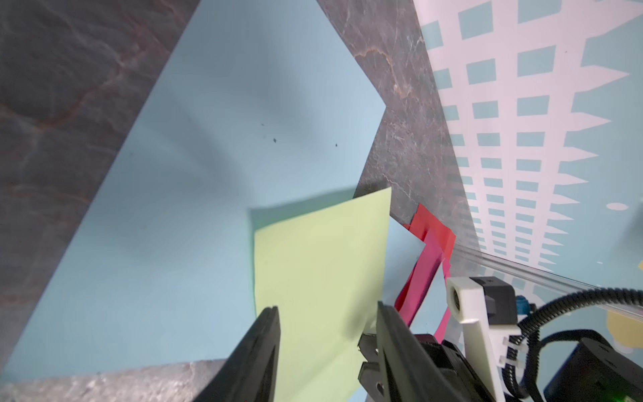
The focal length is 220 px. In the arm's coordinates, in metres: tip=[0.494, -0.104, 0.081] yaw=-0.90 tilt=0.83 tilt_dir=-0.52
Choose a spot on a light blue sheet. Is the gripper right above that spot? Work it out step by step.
Light blue sheet: at (255, 127)
Where the gripper would land: (253, 269)
Error right in the image ≈ 0.007 m
Error up in the image ≈ 0.079 m
Image right, in the arm's axes = (cos(yaw), sin(yaw)) = (cos(-0.90), sin(-0.90)) = (0.622, -0.783)
Image up, in the arm's axes = (-sin(yaw), cos(yaw)) = (0.783, 0.622)
Move = error right · image right + error up · image up = 0.007 · (0.622, -0.783) + 0.079 · (0.783, 0.622) = (0.066, 0.044) m
Target = tip + move = (0.494, -0.104) + (0.066, 0.044) = (0.560, -0.060) m
Distance to move = √(0.066² + 0.044²) = 0.079 m
Lined up (within 0.02 m)? 0.079 ≥ 0.02, so no
